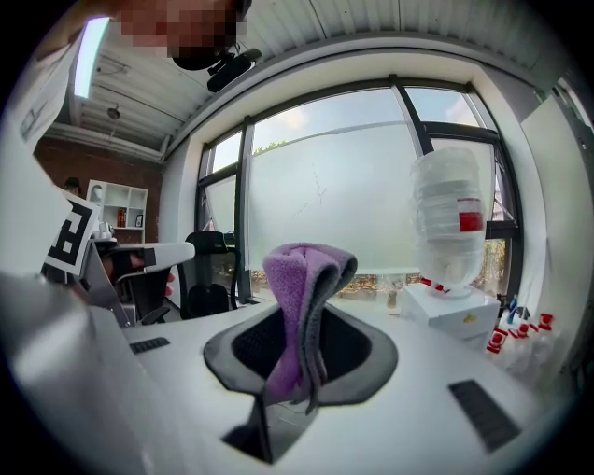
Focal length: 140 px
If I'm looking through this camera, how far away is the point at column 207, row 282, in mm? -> about 959 mm
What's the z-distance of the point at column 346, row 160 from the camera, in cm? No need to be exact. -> about 100 cm
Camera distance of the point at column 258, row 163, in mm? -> about 1398 mm
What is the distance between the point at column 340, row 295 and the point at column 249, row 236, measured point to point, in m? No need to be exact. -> about 1.05 m
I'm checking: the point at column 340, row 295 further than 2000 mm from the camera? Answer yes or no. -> no
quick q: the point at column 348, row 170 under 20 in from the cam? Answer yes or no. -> no
